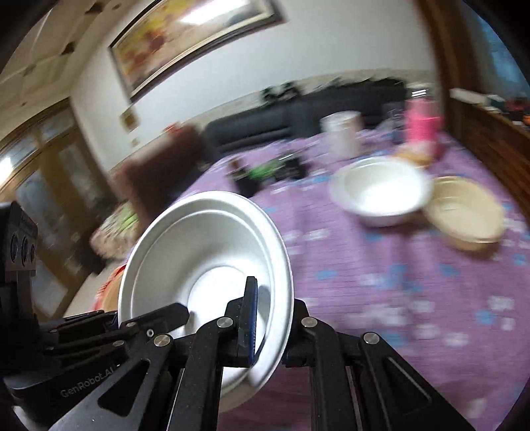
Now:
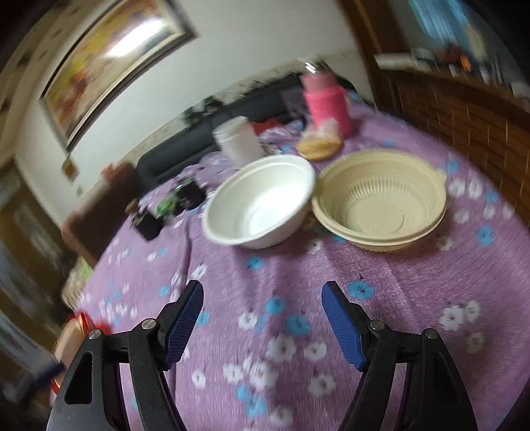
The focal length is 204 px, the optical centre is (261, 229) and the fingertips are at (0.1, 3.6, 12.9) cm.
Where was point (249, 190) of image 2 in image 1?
[366, 178]
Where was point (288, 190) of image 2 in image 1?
[403, 187]
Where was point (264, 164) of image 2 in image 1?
[382, 161]
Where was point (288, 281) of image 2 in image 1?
[405, 254]
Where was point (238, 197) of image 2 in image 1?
[357, 181]
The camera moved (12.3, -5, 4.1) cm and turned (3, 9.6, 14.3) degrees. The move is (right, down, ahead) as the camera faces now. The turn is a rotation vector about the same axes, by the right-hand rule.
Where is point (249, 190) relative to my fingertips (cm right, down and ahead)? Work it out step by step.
In image 1: (366, 178)
Lens distortion: too large to triangulate
Depth ≈ 30.2 cm
Right of the camera = (x − centre x) × depth ÷ focal length = (249 − 261) × 30.2 ÷ 204 = -1.8 cm
Down from the camera = (y − centre y) × depth ÷ focal length = (190 − 229) × 30.2 ÷ 204 = -5.8 cm
From the fingertips = (right, down, depth) − fingertips = (-1.8, -5.8, 30.2) − (0.1, 3.6, 12.9) = (-1.9, -9.4, 17.3) cm
Between the fingers? no
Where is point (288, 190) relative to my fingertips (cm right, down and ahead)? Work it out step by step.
In image 1: (403, 187)
Lens distortion: too large to triangulate
Depth ≈ 28.0 cm
Right of the camera = (x − centre x) × depth ÷ focal length = (288 − 261) × 28.0 ÷ 204 = 3.7 cm
Down from the camera = (y − centre y) × depth ÷ focal length = (190 − 229) × 28.0 ÷ 204 = -5.4 cm
From the fingertips = (right, down, depth) − fingertips = (3.7, -5.4, 28.0) − (0.1, 3.6, 12.9) = (3.6, -9.0, 15.1) cm
Between the fingers? no
